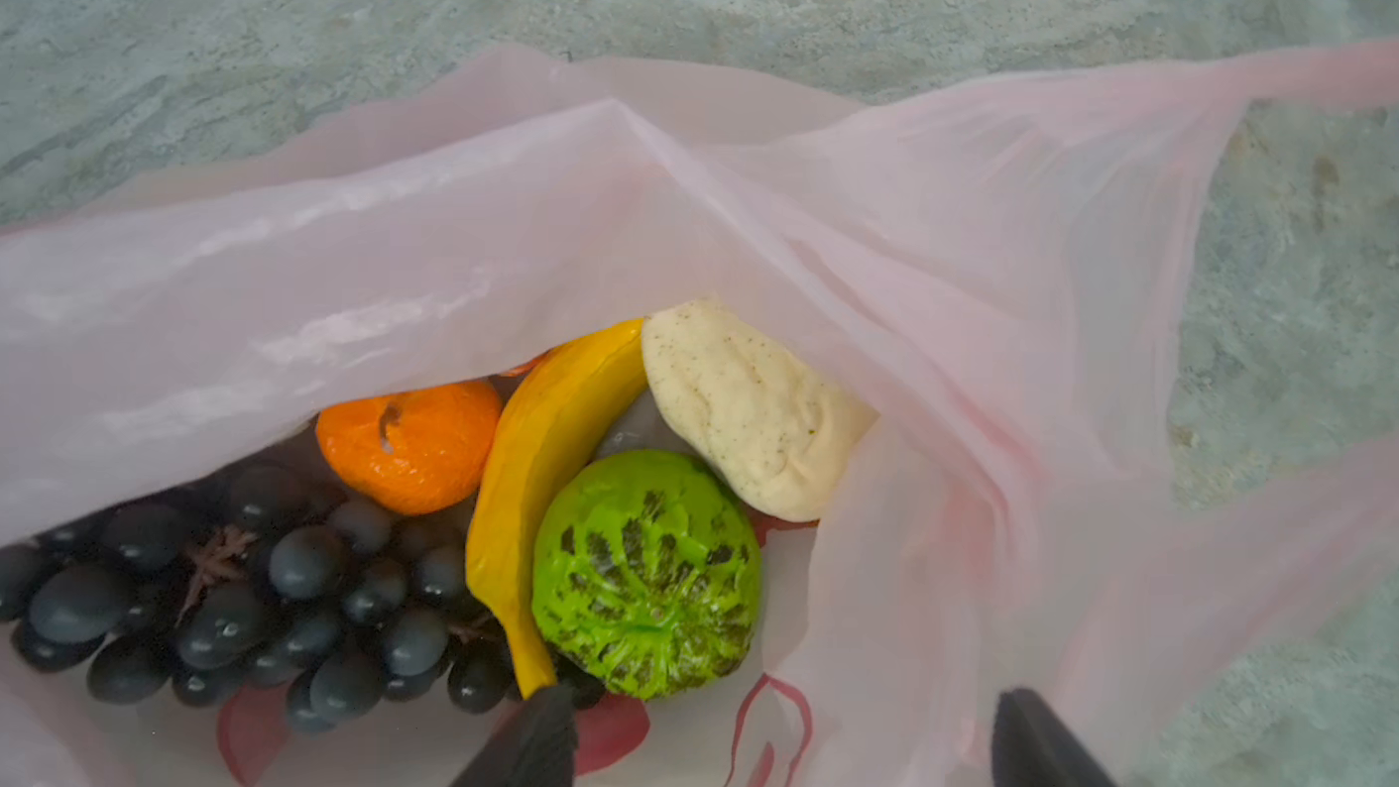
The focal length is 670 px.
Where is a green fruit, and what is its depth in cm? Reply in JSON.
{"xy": [645, 602], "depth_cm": 18.5}
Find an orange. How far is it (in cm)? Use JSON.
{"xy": [408, 445], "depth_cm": 21.2}
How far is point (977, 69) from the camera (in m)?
0.277
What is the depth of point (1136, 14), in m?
0.284
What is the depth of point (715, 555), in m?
0.187
